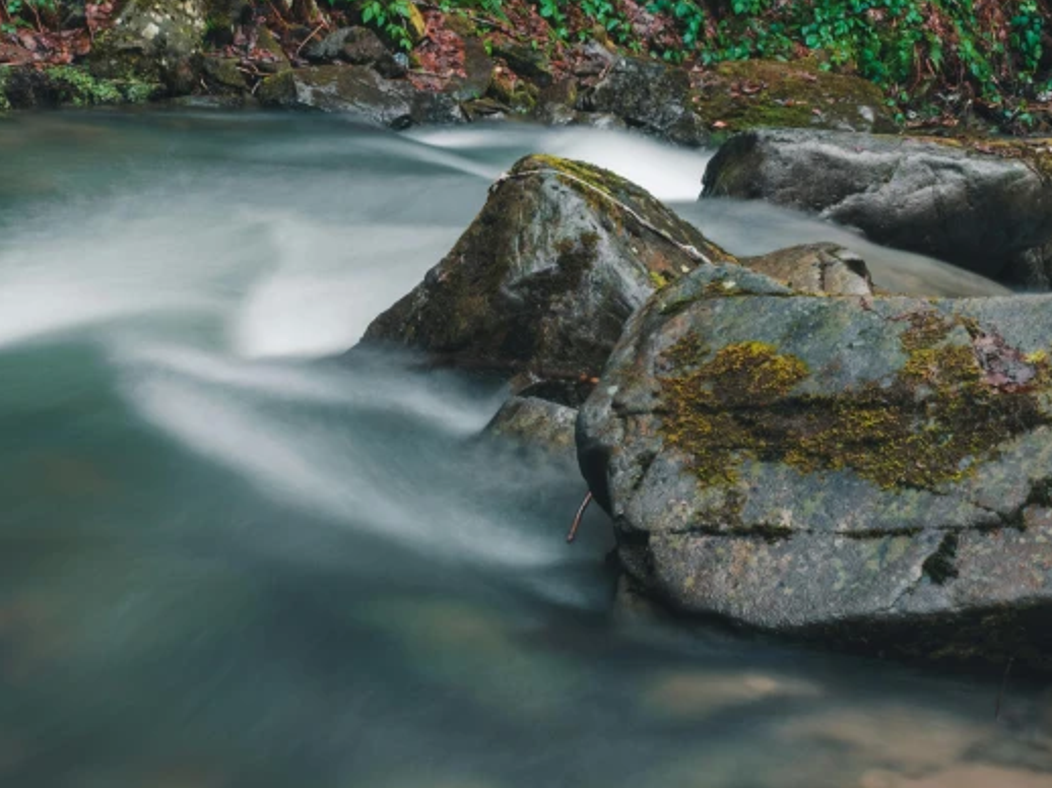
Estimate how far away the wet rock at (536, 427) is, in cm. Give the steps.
Edges: (485, 426), (574, 451)
True size ≈ 34.1 cm
Size in the image = √((574 - 485)² + (451 - 426)²) = 92 px
Focal length ≈ 1120 px
Distance from the camera = focal length · true size / size in the image = 1120 · 34.1 / 92 = 415.1 cm
